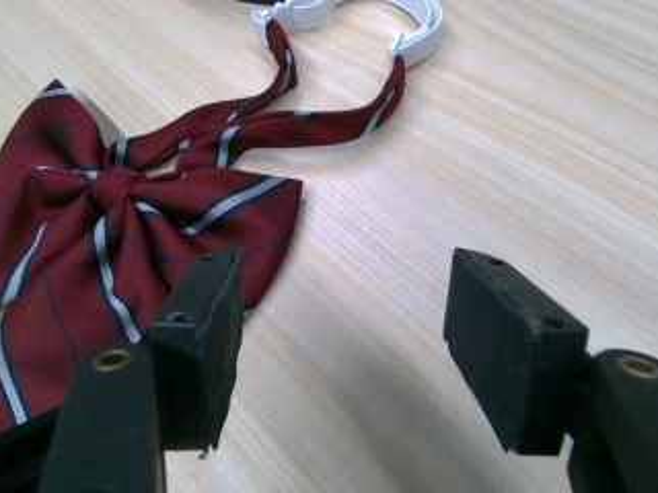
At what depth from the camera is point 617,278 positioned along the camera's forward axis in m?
0.140

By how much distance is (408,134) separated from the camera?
0.552ft

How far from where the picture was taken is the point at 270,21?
18.3 centimetres

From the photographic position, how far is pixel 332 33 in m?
0.194

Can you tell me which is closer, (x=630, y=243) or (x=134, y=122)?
(x=630, y=243)

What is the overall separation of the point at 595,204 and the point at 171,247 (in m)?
0.140

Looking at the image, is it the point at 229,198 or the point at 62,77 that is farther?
the point at 62,77

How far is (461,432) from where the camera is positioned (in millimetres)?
125

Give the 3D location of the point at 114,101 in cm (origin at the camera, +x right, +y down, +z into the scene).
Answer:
(-9.4, -6.3, 18.9)

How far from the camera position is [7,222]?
0.496 ft

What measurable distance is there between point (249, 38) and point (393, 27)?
6.3 centimetres

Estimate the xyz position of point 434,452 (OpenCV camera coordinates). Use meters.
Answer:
(0.029, 0.056, 0.123)

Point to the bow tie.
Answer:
[83, 247]

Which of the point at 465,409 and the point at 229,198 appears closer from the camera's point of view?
the point at 465,409

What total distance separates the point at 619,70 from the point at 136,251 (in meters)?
0.187

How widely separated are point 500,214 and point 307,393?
0.280 feet

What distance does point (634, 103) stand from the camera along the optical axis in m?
0.165

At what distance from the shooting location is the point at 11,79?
0.662ft
